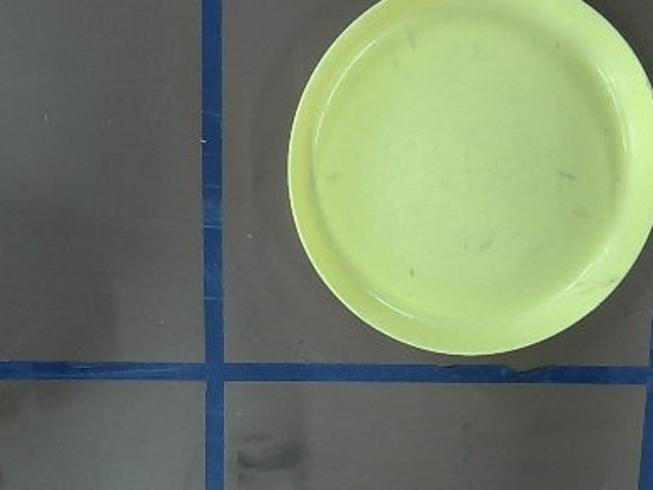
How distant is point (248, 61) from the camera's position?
0.39m

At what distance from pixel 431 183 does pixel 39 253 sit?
0.678 feet

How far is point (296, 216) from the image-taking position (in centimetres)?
38.9

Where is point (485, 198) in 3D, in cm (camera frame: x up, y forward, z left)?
(2.4, 40.2, -8.2)

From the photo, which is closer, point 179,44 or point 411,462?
point 179,44

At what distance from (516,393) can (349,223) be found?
13.1cm

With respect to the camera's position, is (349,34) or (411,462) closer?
(349,34)

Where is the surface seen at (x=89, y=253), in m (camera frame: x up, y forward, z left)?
(-0.004, 0.401, 0.124)

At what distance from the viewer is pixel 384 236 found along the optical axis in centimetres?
40.2

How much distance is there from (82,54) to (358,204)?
15.7cm

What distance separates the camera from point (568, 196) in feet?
1.32

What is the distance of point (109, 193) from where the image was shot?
15.69 inches

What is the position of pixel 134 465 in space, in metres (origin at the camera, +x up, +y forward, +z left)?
(-0.120, 0.414, 0.105)

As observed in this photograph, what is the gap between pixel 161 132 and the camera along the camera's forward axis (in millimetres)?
396

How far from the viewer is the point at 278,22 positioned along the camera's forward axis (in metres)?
0.39

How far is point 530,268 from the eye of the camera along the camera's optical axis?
0.41 metres

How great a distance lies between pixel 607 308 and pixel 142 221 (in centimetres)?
25.0

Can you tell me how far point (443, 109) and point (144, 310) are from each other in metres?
0.19

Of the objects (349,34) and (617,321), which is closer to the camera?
(349,34)

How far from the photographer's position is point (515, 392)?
41.7cm

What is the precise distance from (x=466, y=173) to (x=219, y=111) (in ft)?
0.43
